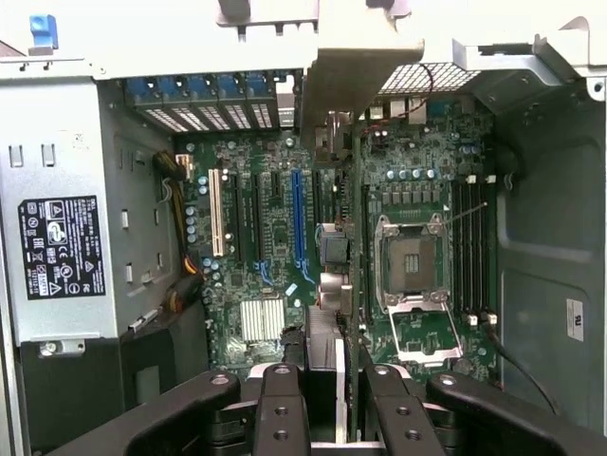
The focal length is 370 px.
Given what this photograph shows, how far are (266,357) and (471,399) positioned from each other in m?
0.317

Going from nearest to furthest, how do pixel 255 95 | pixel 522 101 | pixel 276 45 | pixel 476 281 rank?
pixel 276 45, pixel 255 95, pixel 522 101, pixel 476 281

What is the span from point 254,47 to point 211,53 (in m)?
0.027

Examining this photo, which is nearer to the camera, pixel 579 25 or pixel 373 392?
pixel 373 392

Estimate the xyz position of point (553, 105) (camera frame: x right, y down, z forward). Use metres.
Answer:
(0.192, -0.097, 0.282)

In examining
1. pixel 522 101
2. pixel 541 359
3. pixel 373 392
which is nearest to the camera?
pixel 373 392

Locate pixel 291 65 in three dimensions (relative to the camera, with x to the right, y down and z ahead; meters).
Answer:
(-0.007, -0.103, 0.228)

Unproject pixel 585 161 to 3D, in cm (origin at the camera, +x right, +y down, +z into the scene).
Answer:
(20.1, -5.1, 26.2)

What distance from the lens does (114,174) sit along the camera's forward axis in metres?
0.248

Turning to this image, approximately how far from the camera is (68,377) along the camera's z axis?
0.784 ft

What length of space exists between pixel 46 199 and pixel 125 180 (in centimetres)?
5.1

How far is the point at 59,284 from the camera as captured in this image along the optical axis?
0.774 feet

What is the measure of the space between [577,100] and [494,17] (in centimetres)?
18.9

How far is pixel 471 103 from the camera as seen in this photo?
14.00 inches

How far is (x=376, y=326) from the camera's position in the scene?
38.8cm

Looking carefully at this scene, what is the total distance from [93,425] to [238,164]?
248 millimetres

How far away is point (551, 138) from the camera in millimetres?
298

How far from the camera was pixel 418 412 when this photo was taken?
0.084 m

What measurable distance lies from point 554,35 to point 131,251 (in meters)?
0.318

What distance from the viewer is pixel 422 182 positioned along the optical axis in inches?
15.04

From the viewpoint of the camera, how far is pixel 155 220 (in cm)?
32.1

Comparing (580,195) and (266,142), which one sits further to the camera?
(266,142)
